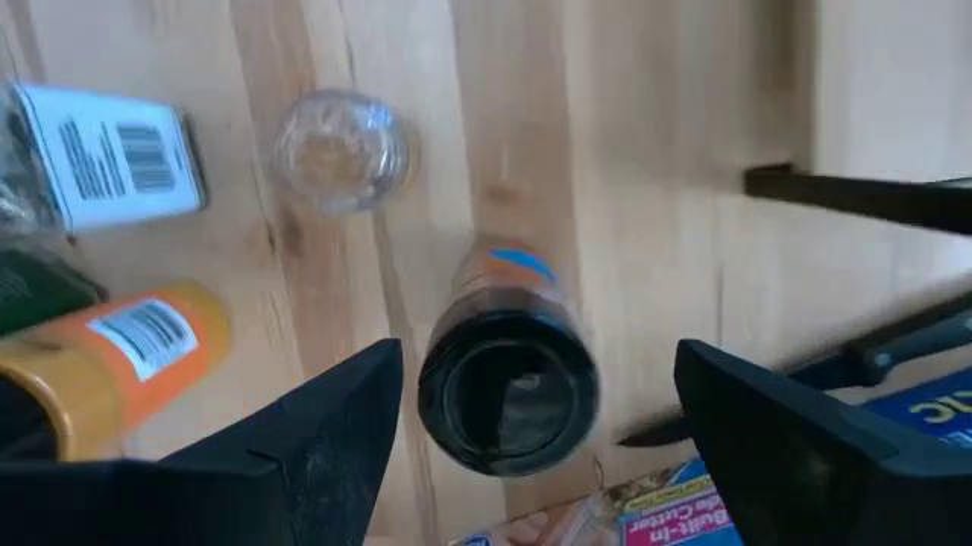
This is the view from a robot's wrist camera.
**Question:** How far away is the orange jar at x=96, y=369 from the hand's fingertips? A rough figure will do.
**Answer:** About 14 centimetres.

**Question:** How far back from the lens is the black-lidded jar at x=508, y=381? A rough figure will do.
**Answer:** Depth: 11 centimetres.

